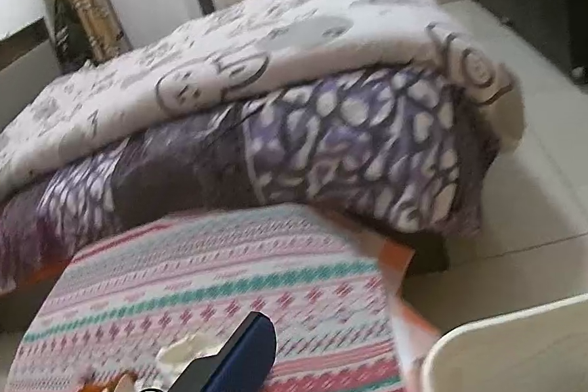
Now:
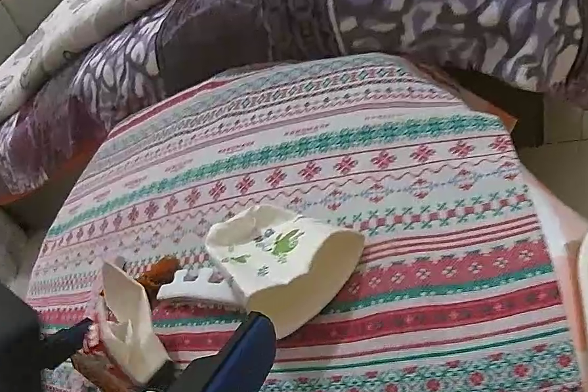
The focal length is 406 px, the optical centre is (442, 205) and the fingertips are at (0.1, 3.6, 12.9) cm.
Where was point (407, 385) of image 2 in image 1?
out of view
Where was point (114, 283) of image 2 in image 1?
[86, 387]
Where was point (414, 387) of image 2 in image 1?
out of view
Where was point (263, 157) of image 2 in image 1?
[198, 296]
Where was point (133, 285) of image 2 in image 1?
[102, 389]
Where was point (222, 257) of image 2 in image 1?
[169, 371]
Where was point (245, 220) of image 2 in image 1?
[185, 345]
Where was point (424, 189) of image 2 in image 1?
[313, 323]
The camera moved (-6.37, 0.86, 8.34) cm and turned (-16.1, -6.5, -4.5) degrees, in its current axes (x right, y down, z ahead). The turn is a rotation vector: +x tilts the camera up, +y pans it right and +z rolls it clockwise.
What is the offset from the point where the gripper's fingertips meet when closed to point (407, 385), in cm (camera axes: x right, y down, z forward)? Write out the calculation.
In image 1: out of view, so can't triangulate
Depth ~ 19.2 cm
Right of the camera ~ -1.8 cm
Down from the camera ~ 9.2 cm
Offset = (right, down, depth) - fingertips = (-1.8, 9.2, 19.2) - (0.1, 3.6, 12.9) = (-1.9, 5.6, 6.3) cm
Between the fingers? no
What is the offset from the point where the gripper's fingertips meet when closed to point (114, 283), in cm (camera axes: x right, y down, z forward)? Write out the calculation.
In image 1: (86, 387)
Lens distortion: too large to triangulate
Depth ~ 20.5 cm
Right of the camera ~ -22.3 cm
Down from the camera ~ 5.4 cm
Offset = (right, down, depth) - fingertips = (-22.3, 5.4, 20.5) - (0.1, 3.6, 12.9) = (-22.4, 1.8, 7.6) cm
Between the fingers? no
